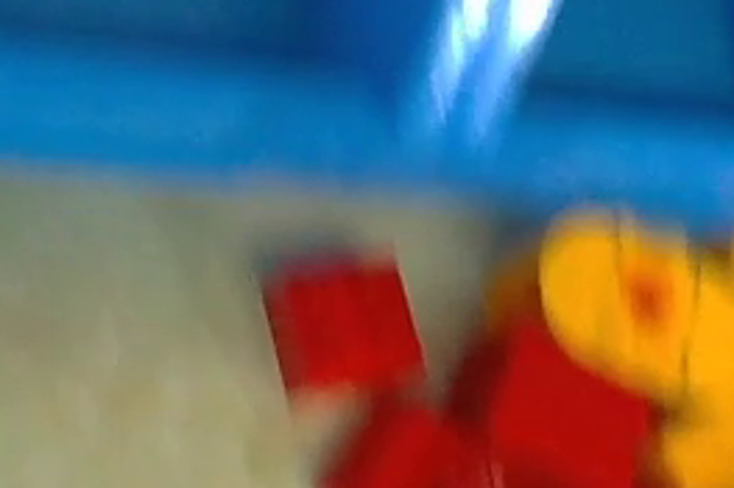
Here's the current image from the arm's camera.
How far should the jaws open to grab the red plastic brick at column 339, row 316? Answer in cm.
3.5
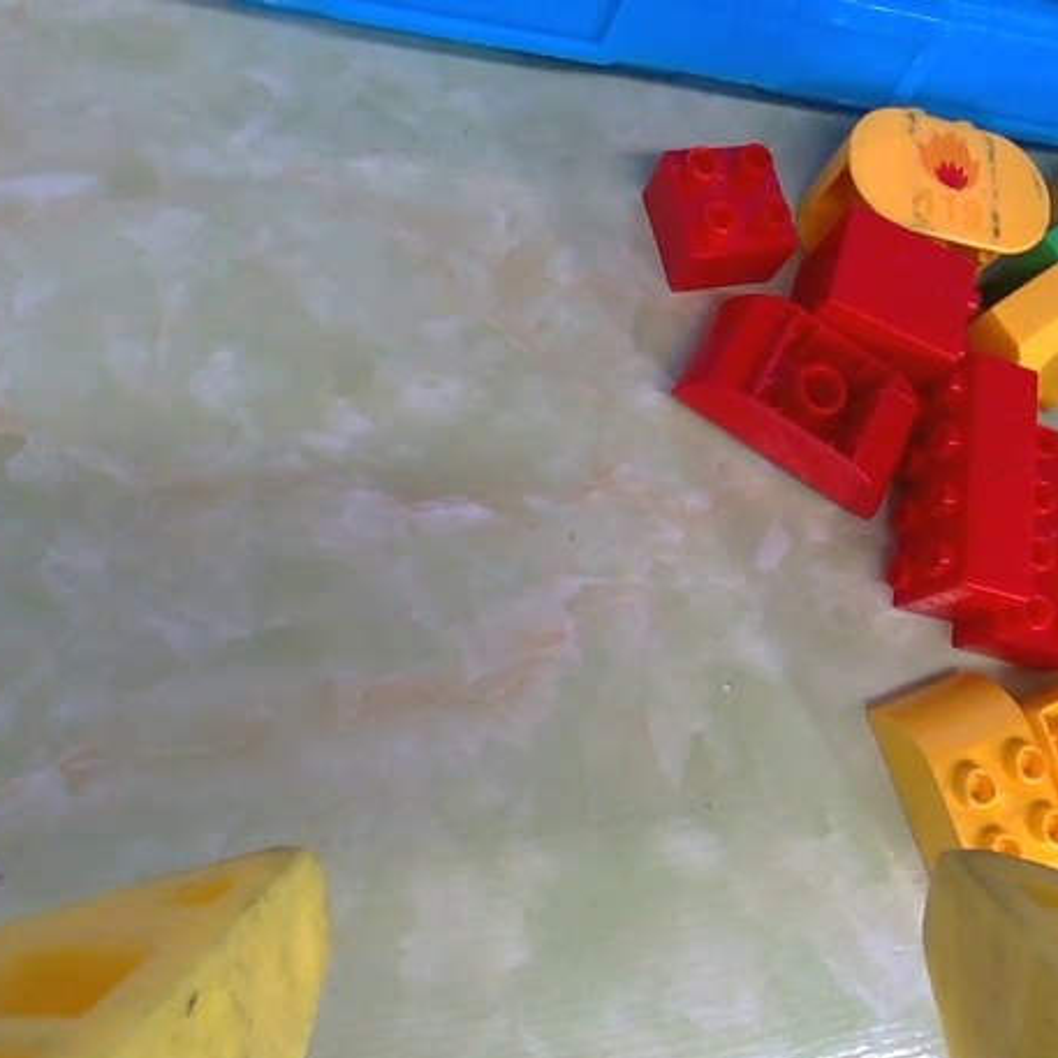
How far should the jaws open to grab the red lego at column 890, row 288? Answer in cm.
4.3
